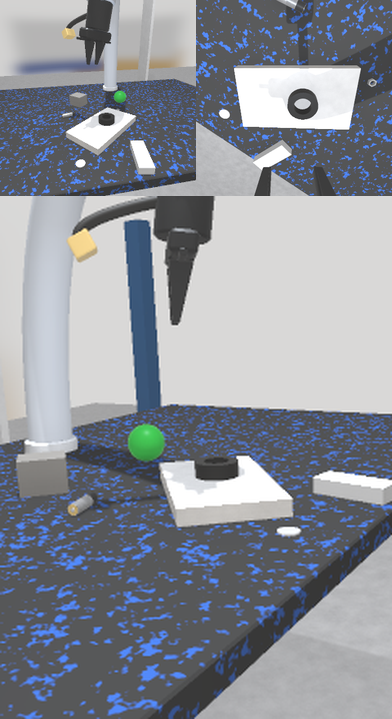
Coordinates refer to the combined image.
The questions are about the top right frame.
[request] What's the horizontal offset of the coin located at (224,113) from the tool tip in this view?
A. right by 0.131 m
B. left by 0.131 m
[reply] B
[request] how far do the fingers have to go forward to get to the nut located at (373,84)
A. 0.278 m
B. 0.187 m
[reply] B
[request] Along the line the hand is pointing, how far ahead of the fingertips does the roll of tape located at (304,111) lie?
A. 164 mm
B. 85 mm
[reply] A
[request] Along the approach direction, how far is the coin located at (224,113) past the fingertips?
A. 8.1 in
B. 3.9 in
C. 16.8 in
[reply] A
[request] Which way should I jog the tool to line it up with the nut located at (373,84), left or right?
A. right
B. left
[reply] A
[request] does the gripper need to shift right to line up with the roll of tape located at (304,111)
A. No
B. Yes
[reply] B
